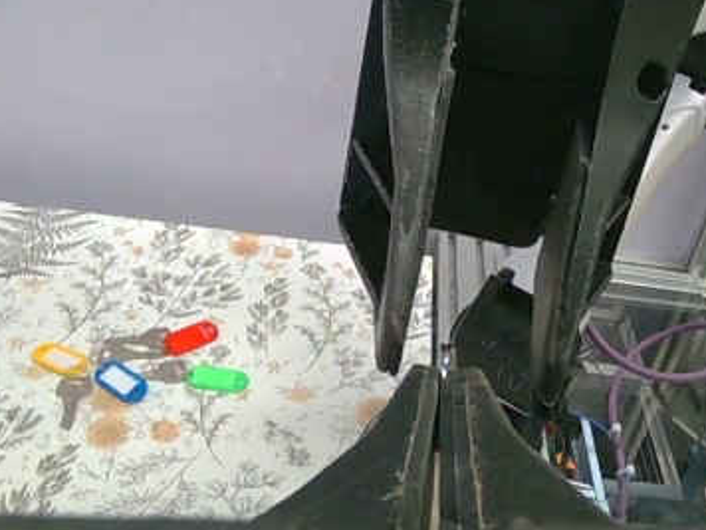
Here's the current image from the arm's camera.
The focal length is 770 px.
Q: From where this photo was taken, how far away is the surface at column 346, row 78? A rough figure will do.
A: Approximately 766mm
Q: From where this photo was taken, how far away is the surface at column 427, row 18? A rough figure will do.
A: Approximately 180mm
Q: From where this photo was taken, how far away is the surface at column 12, row 451? A rough figure will do.
A: Approximately 562mm
